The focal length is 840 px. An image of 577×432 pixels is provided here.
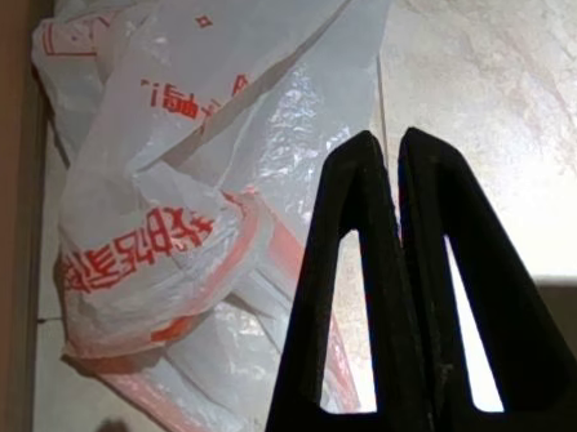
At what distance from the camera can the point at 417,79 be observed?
854mm

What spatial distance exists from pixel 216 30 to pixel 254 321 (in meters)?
0.253

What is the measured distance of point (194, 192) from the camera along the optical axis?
0.520m

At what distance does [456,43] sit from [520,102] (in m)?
0.091

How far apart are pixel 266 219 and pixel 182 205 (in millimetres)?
210

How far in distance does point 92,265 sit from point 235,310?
0.637ft

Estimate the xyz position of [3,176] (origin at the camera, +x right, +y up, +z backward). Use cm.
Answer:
(-22.3, 3.2, -67.8)

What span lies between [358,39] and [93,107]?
257mm

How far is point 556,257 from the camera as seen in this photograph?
31.16 inches

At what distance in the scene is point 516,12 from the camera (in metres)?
0.885

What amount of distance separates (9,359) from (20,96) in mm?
225

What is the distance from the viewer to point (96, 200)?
1.697 ft

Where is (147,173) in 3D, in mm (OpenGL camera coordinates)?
(-82, 26, -509)

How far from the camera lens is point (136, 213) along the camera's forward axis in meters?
0.506

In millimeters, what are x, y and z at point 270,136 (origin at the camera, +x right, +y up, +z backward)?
(-14, 72, -756)

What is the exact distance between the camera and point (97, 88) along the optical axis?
2.329ft

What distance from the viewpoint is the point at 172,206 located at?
1.647ft

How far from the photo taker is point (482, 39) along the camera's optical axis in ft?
2.863
